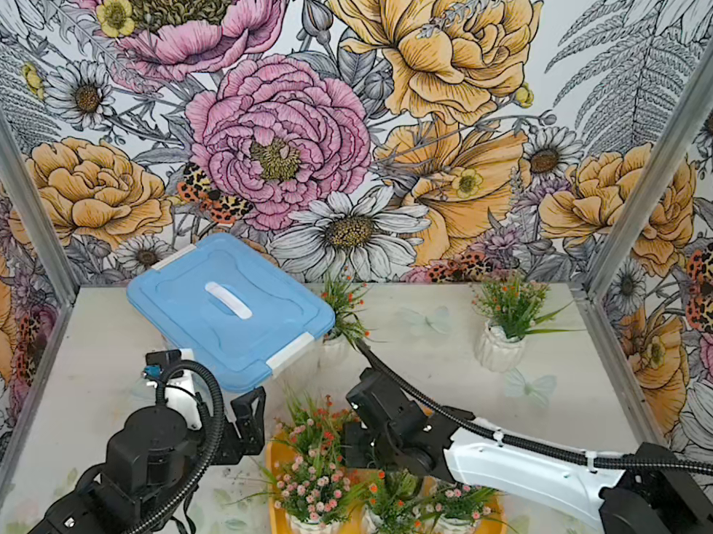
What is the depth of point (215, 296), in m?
0.972
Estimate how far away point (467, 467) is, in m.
0.602
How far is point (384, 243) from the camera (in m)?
1.204
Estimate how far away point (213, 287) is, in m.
0.994
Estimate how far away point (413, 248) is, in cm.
121.3
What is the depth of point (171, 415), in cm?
52.7
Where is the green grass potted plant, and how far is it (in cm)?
(510, 303), 104.8 cm
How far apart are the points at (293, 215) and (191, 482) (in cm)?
78.7
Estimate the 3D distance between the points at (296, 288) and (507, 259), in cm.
53.7
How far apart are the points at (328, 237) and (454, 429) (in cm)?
66.0
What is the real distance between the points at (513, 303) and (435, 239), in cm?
23.8
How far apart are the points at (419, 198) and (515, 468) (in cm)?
69.7
